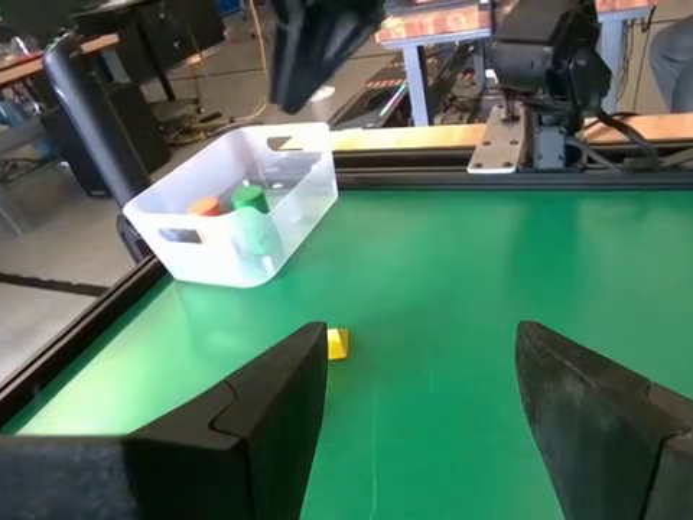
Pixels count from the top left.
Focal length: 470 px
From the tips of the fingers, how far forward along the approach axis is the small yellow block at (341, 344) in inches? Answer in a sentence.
Depth-wise, along the approach, the small yellow block at (341, 344) lies in front of the fingers by 7.4 inches.

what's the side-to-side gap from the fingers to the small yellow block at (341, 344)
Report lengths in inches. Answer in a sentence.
Measured sideways from the fingers, the position of the small yellow block at (341, 344) is 1.6 inches to the left.

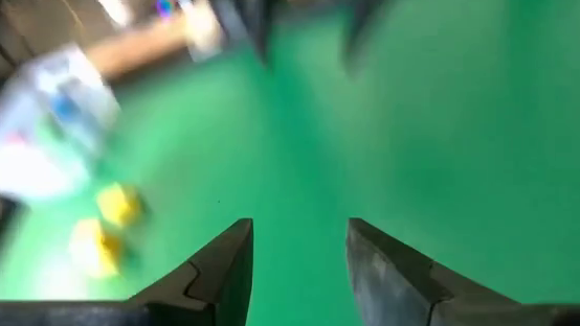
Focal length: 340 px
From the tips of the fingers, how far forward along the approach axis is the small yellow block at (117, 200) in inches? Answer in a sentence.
Depth-wise, along the approach, the small yellow block at (117, 200) lies in front of the fingers by 9.3 inches.

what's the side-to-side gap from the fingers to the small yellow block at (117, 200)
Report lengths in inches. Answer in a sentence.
Measured sideways from the fingers, the position of the small yellow block at (117, 200) is 7.0 inches to the left.

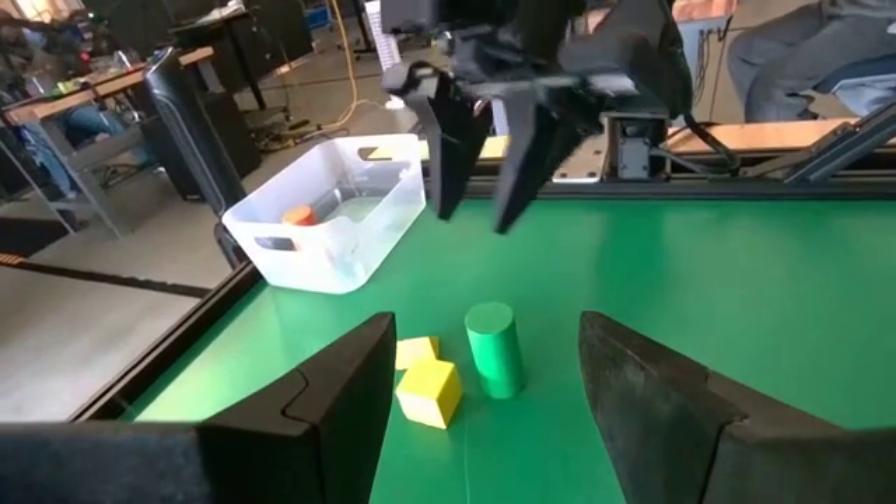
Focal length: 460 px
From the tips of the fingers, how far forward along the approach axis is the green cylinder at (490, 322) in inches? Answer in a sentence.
Depth-wise, along the approach, the green cylinder at (490, 322) lies in front of the fingers by 5.6 inches.

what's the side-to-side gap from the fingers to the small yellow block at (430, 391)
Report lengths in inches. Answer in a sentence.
Measured sideways from the fingers, the position of the small yellow block at (430, 391) is 0.9 inches to the left.

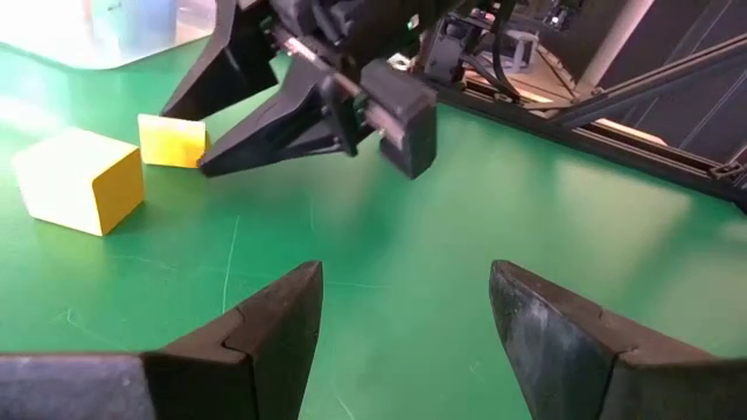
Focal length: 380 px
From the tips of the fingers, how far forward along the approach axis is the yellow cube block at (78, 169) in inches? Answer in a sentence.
Depth-wise, along the approach, the yellow cube block at (78, 169) lies in front of the fingers by 1.6 inches.

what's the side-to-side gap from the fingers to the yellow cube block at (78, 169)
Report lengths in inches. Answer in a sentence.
Measured sideways from the fingers, the position of the yellow cube block at (78, 169) is 4.8 inches to the left.

